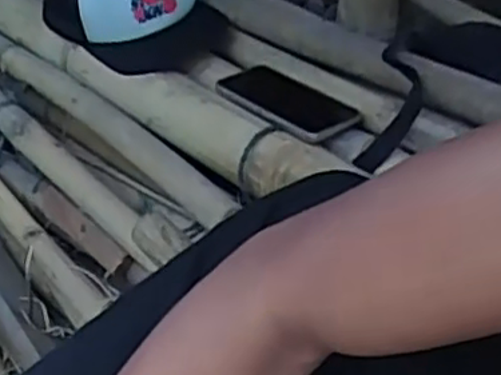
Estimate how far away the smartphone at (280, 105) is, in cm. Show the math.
Opposite edges: (230, 75), (344, 131)
Actual size parallel to the image plane ≈ 14.1 cm
Size in pixels = sqrt((344 - 230)^2 + (131 - 75)^2) = 127 px
Focal length ≈ 800 px
Depth = focal length * actual size / size in pixels = 800 * 14.1 / 127 = 88.8 cm
